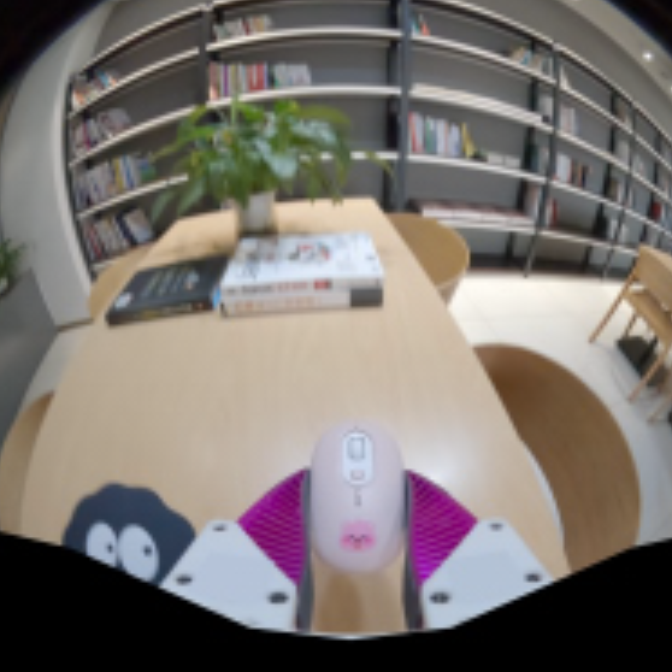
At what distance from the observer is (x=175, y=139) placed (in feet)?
5.242

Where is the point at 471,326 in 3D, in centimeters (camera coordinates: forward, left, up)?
(172.0, -78.3, 6.0)

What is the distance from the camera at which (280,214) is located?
926 mm

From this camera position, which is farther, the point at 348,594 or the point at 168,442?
the point at 168,442

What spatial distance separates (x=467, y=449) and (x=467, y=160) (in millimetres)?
1970

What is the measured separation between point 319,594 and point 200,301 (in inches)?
18.52

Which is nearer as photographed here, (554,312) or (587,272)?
(554,312)

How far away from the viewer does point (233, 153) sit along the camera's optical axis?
0.516m

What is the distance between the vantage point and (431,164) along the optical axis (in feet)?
6.239

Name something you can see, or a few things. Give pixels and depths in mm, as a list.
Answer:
- wooden bench (200, 402): 369 mm

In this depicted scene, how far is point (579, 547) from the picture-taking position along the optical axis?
10.78 inches

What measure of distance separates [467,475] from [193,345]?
1.372 feet

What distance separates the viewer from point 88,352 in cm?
45.5

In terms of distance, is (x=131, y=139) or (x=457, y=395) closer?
(x=457, y=395)

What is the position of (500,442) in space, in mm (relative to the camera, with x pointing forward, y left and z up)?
(310, -187, -120)

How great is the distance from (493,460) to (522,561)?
0.869 feet

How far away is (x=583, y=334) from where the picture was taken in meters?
1.642

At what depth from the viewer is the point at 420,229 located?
3.036 feet
